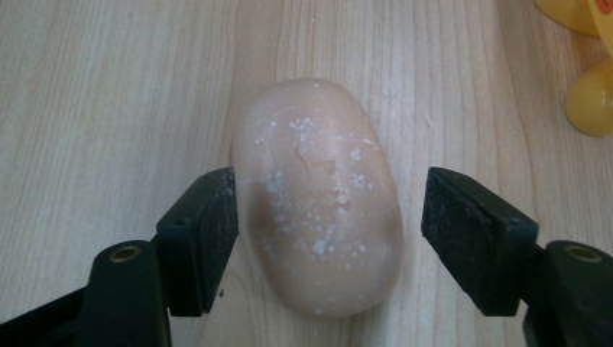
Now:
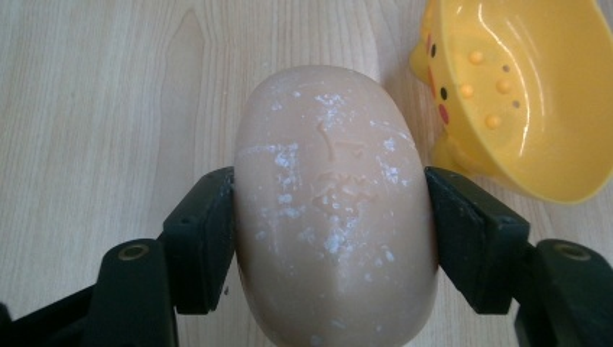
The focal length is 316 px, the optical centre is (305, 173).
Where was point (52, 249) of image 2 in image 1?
[99, 190]
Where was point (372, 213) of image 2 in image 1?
moved
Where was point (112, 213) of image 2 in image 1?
[173, 150]
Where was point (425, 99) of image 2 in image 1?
[554, 38]
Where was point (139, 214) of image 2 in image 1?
[207, 153]
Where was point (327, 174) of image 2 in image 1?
moved
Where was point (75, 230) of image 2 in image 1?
[128, 169]
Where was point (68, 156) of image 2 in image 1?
[122, 81]
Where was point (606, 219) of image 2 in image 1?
out of view
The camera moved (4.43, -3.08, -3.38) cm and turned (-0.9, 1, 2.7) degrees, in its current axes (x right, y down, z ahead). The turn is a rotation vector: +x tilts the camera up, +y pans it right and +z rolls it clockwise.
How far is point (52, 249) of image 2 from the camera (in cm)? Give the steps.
Same point in image 1: (99, 190)
Lens distortion: small
Corrected for the turn = (99, 190) rotated by (0.9, -1, -2.7) degrees = (92, 195)
Shift in y = 195 - 249 = -54 px
Pixels from centre = 195 - 173 = 22 px
Depth = (focal length · move down - pixels from centre · move ahead) / shift = (316 · (-3.08) - 22 · (-3.38)) / (-54) = (-973.28 - (-74.36)) / (-54) = -898.92 / (-54) = 16.6 cm
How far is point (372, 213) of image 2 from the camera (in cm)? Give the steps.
Same point in image 1: it moved, so can't triangulate
Estimated depth ≈ 7.4 cm
